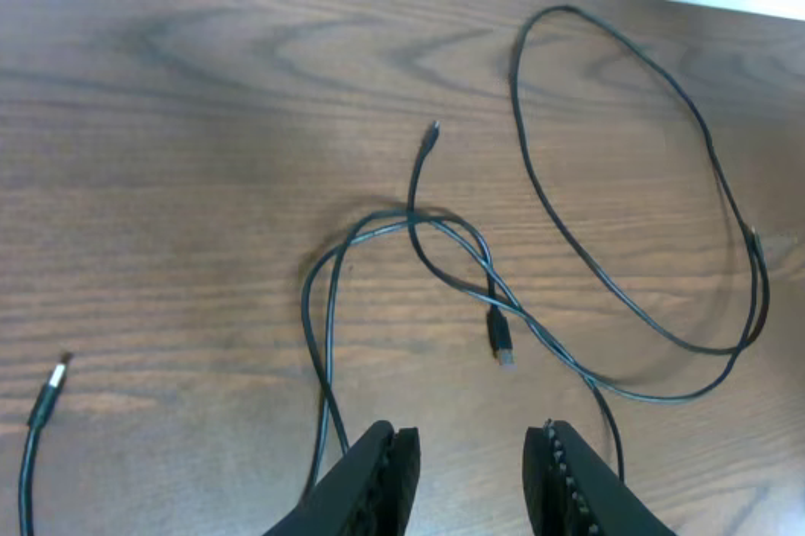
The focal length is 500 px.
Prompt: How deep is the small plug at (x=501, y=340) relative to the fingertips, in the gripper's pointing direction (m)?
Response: ~0.254 meters

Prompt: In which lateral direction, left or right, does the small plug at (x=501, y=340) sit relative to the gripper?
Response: Right

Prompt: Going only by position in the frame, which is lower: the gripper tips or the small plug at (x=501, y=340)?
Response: The gripper tips

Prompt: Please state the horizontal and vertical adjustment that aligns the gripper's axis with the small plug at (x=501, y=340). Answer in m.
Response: 0.023 meters right, then 0.144 meters down

